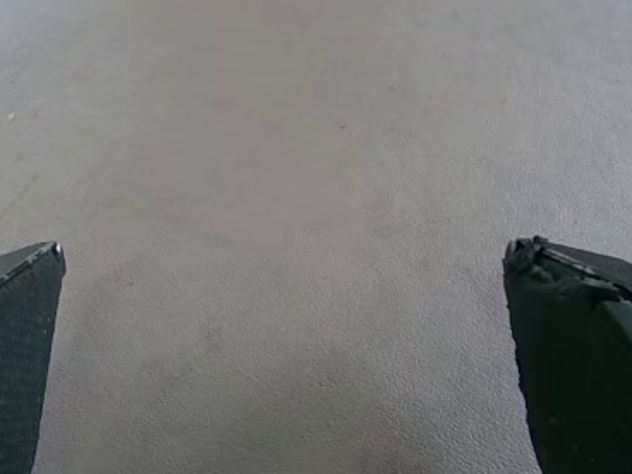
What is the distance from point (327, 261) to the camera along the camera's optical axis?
12.6 cm

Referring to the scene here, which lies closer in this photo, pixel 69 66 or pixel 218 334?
pixel 218 334

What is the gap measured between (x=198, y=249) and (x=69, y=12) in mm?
95

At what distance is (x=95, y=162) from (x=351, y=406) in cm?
7.4

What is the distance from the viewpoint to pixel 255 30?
0.17m

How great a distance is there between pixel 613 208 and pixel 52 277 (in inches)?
4.09

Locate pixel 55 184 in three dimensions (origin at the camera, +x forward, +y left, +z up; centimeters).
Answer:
(13.4, 5.4, 1.1)

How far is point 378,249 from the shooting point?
12.8 cm

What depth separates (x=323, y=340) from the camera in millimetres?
115

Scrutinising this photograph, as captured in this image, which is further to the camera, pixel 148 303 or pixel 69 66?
pixel 69 66

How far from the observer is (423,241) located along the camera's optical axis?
0.13 metres

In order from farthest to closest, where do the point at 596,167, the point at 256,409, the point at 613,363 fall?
1. the point at 596,167
2. the point at 256,409
3. the point at 613,363

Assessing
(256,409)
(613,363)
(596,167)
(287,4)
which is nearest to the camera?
(613,363)

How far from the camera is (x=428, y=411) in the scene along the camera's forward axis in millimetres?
107

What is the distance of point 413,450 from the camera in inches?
4.05

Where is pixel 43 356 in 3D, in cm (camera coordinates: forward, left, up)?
(9.6, 4.0, -1.8)

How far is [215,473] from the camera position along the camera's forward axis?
3.86 inches

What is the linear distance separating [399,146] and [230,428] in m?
0.07

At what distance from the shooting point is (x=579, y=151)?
148 mm

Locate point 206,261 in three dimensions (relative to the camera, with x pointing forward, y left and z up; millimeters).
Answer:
(124, 20, -5)

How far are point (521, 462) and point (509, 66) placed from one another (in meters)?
0.10

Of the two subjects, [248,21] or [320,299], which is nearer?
[320,299]

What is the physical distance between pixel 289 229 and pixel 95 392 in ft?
0.15
